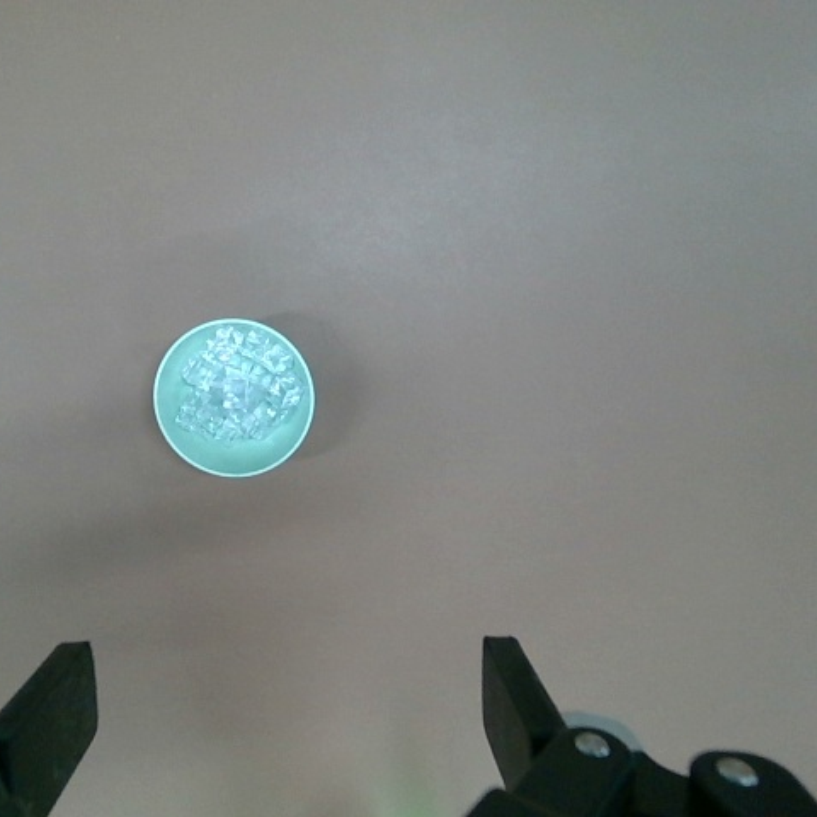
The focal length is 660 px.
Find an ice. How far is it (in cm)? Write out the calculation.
Position in the image: (235, 388)
Edges: (204, 432), (276, 342)
Apparent size = √((276 - 204)² + (432 - 342)²) = 115 px
Real size ≈ 10.4 cm
Depth = focal length × real size / apparent size = 660 × 10.4 / 115 = 59.7 cm
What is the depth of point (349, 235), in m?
0.584
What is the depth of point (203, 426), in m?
0.589
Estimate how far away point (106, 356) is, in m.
0.600
